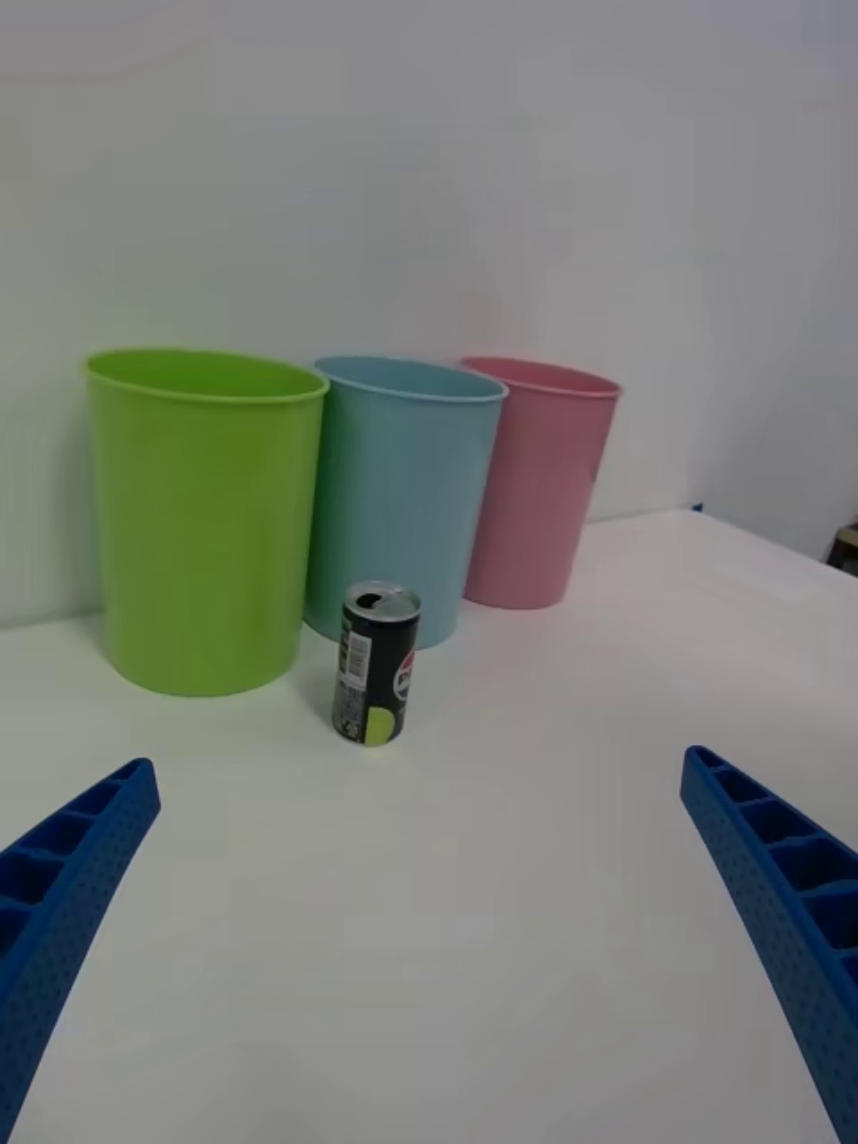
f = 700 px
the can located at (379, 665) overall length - 4.3 inches.
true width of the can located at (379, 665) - 1.9 inches.
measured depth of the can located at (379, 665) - 18.1 inches.
